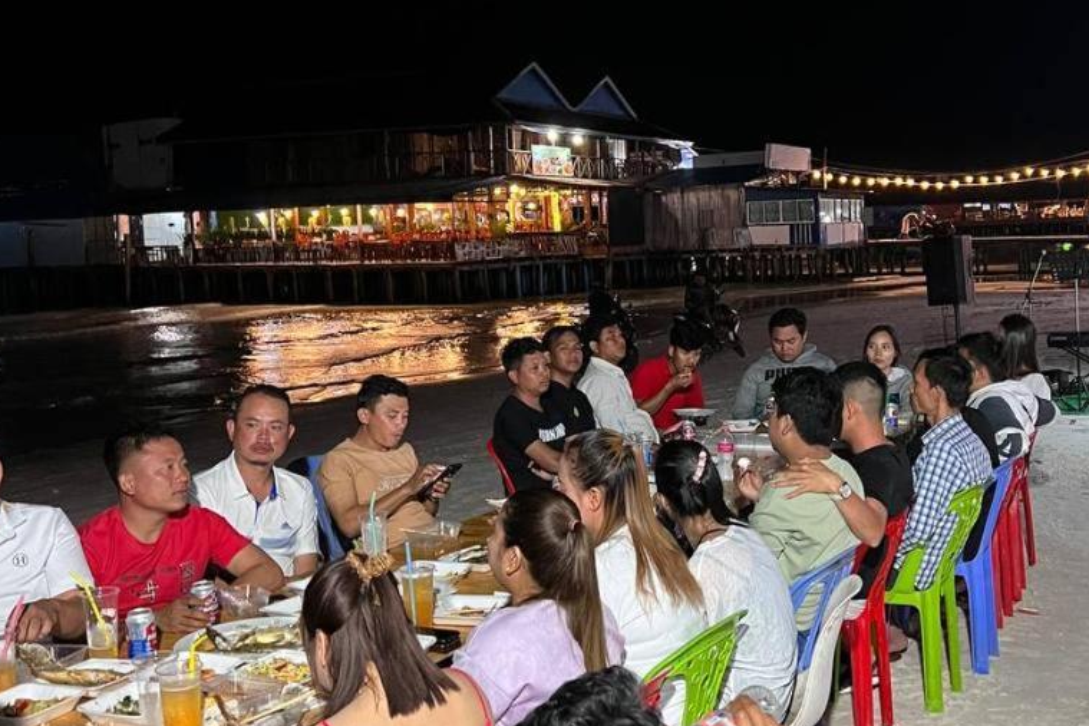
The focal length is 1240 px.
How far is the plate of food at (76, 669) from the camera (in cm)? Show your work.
Edges: (18, 660), (133, 672)
Physical span ≈ 34.6 cm
Span in pixels = √((133 - 18)² + (672 - 660)²) = 116 px
Distance = focal length × physical span / span in pixels = 1240 × 34.6 / 116 = 369.9 cm
